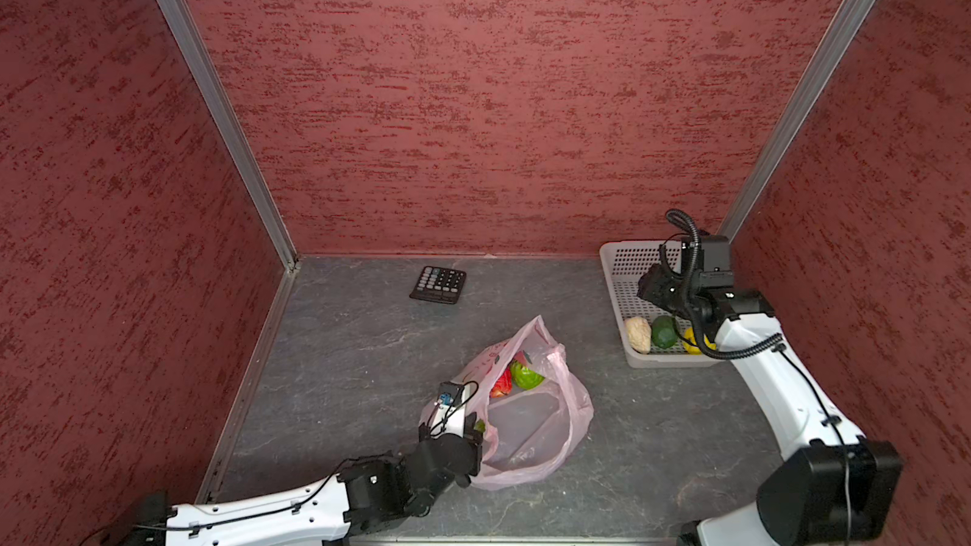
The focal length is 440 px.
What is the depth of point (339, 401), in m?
0.960
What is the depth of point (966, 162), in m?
0.621
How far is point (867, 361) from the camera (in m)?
0.786
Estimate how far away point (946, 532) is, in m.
0.641
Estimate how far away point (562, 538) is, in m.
0.800
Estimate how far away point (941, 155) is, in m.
0.652
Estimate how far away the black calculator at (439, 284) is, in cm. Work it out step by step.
Real span ≈ 12.6 cm
Edge pixels: (415, 280), (463, 289)
Span in the image = sqrt((463 - 415)^2 + (289 - 280)^2) = 49 px
Distance from the camera = focal length * real span / span in the image = 440 * 12.6 / 49 = 113.1 cm
